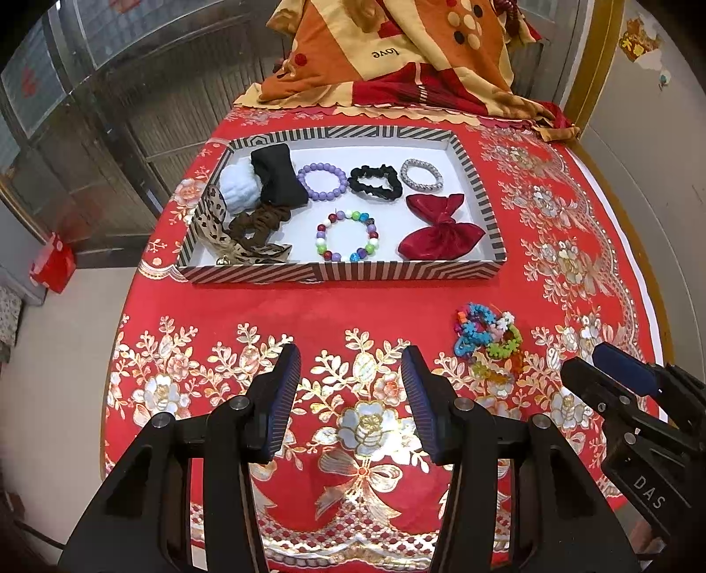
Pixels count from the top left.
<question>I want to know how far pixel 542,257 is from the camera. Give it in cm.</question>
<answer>27.3 cm</answer>
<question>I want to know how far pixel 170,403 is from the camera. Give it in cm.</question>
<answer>21.1 cm</answer>
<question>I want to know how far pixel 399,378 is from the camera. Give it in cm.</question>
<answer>22.2 cm</answer>
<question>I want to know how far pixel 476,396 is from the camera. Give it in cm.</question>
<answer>20.9 cm</answer>
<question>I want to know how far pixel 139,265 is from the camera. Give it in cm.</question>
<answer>27.0 cm</answer>
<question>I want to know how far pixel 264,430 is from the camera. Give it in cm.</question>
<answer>7.0 cm</answer>
